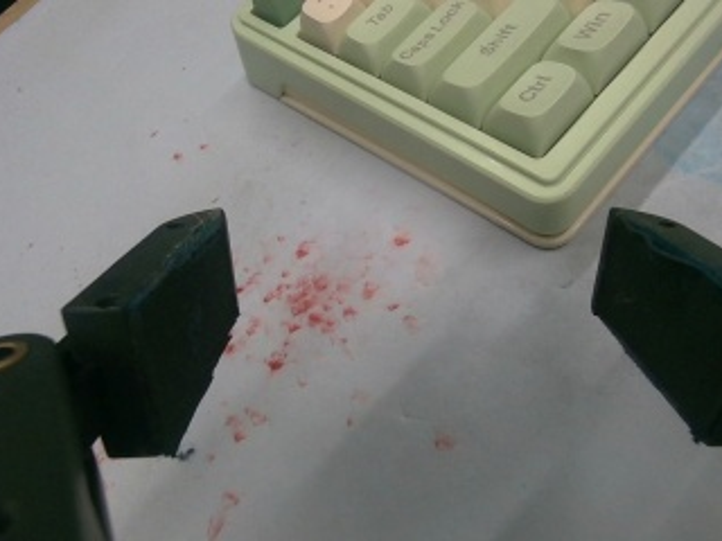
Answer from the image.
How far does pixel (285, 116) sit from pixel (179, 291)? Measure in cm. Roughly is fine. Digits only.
12

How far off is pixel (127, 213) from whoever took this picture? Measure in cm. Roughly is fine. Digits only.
20

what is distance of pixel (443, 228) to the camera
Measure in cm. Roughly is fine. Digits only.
14

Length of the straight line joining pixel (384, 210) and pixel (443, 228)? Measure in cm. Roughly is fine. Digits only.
2

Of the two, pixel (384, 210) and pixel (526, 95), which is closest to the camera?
pixel (526, 95)

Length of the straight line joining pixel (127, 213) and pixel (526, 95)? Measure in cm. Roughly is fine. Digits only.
16

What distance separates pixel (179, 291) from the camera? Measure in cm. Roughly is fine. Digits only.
8

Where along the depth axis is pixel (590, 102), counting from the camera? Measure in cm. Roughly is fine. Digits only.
12

